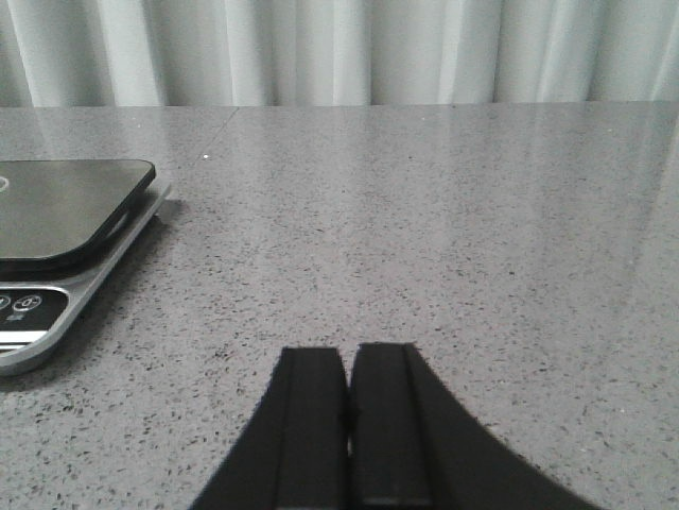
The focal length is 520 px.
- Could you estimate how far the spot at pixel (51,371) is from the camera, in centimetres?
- about 23.8cm
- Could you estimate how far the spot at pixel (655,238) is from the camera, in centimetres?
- about 34.5cm
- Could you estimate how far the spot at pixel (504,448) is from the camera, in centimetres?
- about 7.1cm
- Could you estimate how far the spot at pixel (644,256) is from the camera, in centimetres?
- about 32.4cm
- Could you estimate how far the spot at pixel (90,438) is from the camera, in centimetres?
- about 20.5cm
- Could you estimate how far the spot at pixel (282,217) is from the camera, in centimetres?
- about 38.0cm
